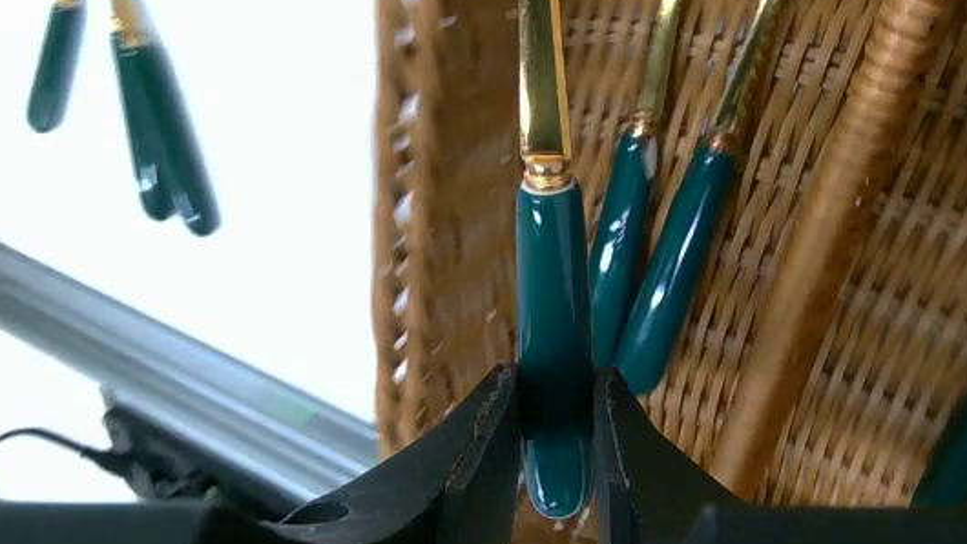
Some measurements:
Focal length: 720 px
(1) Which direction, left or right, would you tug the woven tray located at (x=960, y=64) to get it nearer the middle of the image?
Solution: Left
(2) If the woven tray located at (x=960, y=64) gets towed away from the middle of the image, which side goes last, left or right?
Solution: Left
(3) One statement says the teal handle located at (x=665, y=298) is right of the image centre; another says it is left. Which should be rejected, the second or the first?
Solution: The second
